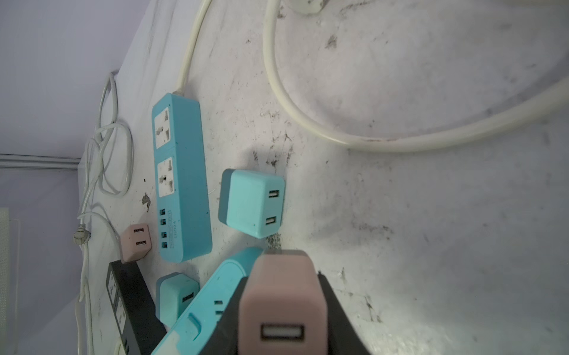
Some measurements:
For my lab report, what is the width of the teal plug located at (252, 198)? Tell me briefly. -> The real-world width of the teal plug located at (252, 198) is close to 48 mm.
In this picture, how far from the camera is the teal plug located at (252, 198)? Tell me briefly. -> The range from the camera to the teal plug located at (252, 198) is 137 mm.
